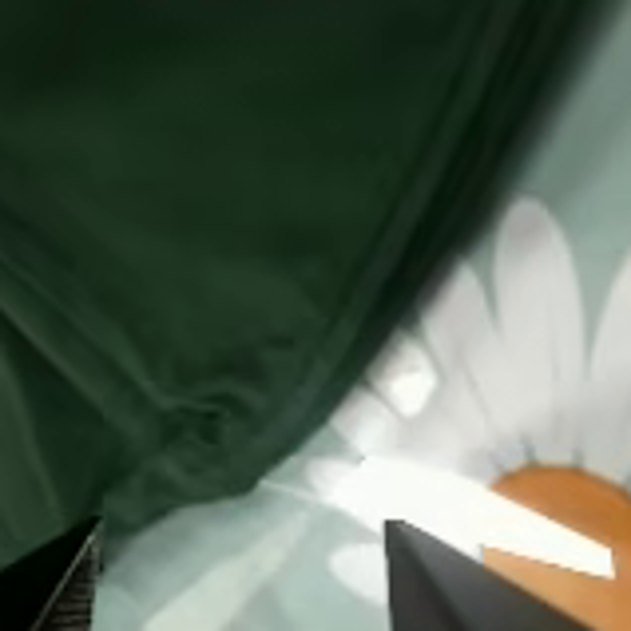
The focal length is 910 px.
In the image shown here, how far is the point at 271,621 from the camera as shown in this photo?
24.9 centimetres

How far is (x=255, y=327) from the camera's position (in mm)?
204

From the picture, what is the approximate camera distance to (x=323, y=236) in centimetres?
17.8

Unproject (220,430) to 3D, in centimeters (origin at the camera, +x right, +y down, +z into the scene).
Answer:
(-2.4, 2.9, 22.6)

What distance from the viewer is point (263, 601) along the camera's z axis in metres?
0.248

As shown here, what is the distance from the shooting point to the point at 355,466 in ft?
0.646

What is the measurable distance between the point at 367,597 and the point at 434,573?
5.4cm

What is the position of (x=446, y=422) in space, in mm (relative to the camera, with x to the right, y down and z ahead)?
(25, 20, 173)

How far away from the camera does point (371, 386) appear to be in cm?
18.4

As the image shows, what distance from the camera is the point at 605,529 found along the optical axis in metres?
0.156

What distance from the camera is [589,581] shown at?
163 mm

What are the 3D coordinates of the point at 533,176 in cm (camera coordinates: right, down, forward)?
(3.3, -2.1, 14.2)

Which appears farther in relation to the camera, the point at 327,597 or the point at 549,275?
the point at 327,597

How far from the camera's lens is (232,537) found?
0.247m

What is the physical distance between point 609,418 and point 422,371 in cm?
3.6

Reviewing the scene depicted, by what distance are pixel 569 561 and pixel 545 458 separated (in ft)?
0.068

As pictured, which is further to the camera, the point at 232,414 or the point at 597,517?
the point at 232,414

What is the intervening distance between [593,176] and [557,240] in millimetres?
12

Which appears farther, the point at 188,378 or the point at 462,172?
the point at 188,378

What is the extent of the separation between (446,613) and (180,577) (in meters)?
0.144
